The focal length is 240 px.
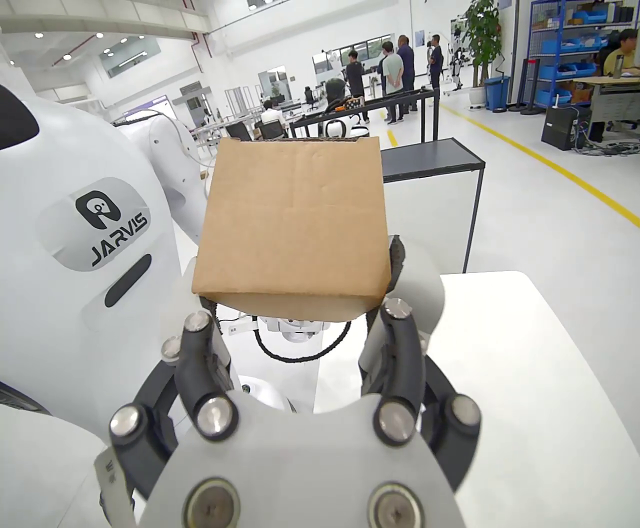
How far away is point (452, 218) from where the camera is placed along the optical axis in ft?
3.256

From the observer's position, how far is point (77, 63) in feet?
16.832

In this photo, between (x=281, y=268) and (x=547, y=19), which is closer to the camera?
(x=281, y=268)

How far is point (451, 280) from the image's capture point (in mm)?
745

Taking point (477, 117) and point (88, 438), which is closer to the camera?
point (88, 438)

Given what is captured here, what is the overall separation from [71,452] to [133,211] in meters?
1.847

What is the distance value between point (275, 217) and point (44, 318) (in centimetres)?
20.8

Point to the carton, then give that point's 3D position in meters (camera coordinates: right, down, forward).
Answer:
[295,225], at (-0.007, -0.012, 0.102)

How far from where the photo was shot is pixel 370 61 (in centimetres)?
533.2

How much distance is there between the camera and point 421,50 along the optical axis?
523.9 cm

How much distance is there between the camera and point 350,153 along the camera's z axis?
0.112 metres

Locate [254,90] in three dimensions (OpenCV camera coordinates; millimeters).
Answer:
(-1435, -4155, 6047)

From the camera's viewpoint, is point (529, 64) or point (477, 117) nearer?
point (529, 64)

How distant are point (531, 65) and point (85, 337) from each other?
6.059m

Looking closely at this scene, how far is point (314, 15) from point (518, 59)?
425.2cm

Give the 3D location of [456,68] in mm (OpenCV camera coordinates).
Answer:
(3501, -4412, 5415)

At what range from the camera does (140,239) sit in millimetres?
244

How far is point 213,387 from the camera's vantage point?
0.216ft
